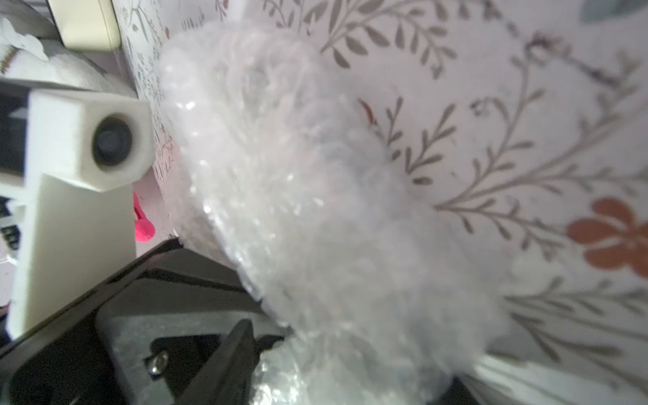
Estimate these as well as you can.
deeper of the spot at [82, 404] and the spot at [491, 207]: spot at [82, 404]
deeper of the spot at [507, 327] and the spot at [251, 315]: spot at [251, 315]
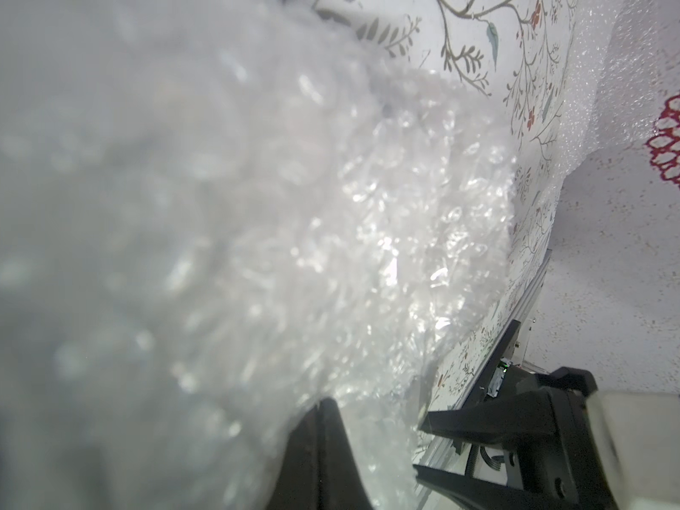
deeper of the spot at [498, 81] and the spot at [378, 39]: spot at [498, 81]
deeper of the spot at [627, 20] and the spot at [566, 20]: spot at [627, 20]
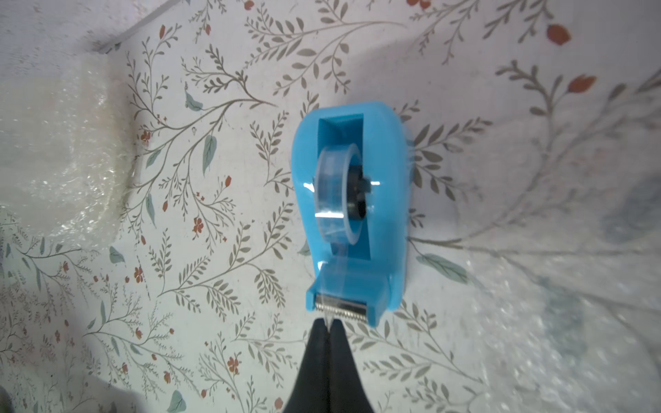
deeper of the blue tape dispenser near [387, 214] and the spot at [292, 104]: spot at [292, 104]
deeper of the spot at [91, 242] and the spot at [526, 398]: spot at [91, 242]
